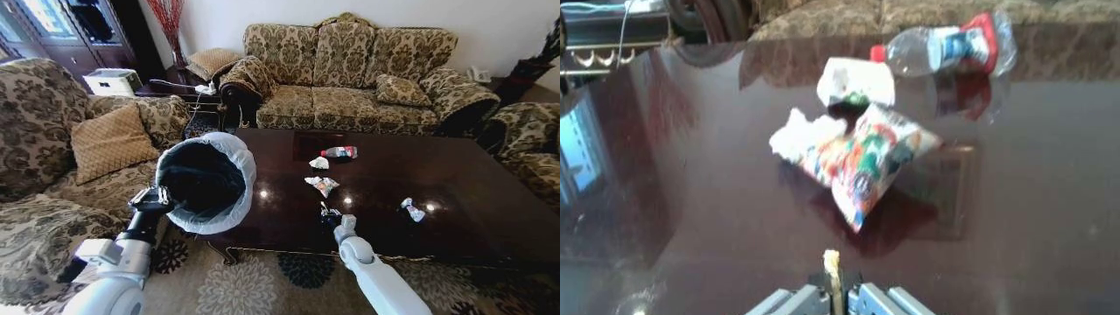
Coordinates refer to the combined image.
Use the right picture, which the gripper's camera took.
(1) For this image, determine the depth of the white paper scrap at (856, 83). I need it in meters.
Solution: around 0.446m
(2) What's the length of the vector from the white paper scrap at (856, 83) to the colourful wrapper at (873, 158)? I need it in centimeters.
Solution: around 18.9cm
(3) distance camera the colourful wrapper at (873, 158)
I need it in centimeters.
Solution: around 27.9cm
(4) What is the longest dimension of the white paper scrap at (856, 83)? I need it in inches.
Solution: around 4.2in
